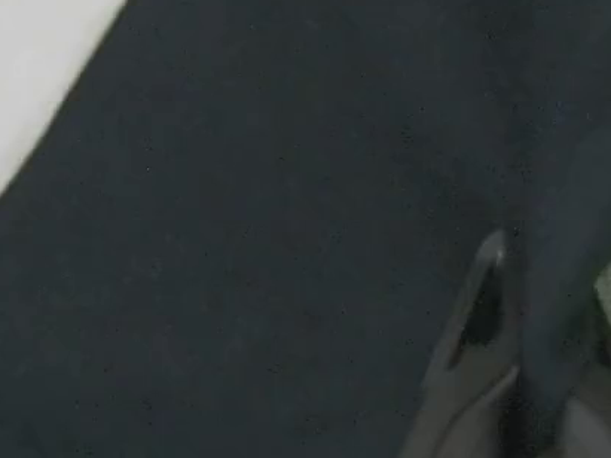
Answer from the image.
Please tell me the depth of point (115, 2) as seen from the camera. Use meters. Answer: roughly 0.142 m
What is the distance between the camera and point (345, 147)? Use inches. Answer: roughly 4.9 in
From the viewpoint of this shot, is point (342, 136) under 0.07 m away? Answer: no
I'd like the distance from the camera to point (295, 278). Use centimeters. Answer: roughly 12.7 cm
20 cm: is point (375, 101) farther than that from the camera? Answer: no
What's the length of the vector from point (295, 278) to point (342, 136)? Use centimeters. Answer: roughly 2.5 cm
